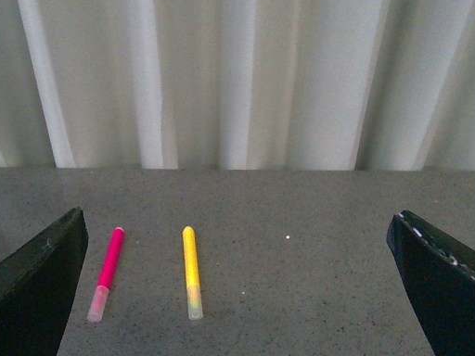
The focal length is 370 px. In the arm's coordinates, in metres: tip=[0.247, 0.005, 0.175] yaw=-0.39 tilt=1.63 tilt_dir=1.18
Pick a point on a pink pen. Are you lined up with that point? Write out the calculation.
Pink pen: at (105, 281)
Going straight down, the gripper lands: below the image
Offset right in the image ~ -0.130 m
Offset up in the image ~ 0.230 m
Image right, in the arm's axes = (cos(yaw), sin(yaw)) = (cos(-0.39), sin(-0.39)) = (0.925, -0.380)
Image up, in the arm's axes = (-sin(yaw), cos(yaw)) = (0.380, 0.925)
Move = offset right * image right + offset up * image up = -0.130 * (0.925, -0.380) + 0.230 * (0.380, 0.925) = (-0.033, 0.262) m
Goal = tip + move = (0.247, 0.005) + (-0.033, 0.262) = (0.214, 0.267) m
Distance to move = sqrt((-0.033)**2 + 0.262**2) = 0.264 m
Lined up (within 0.02 m)? 0.264 >= 0.02, so no
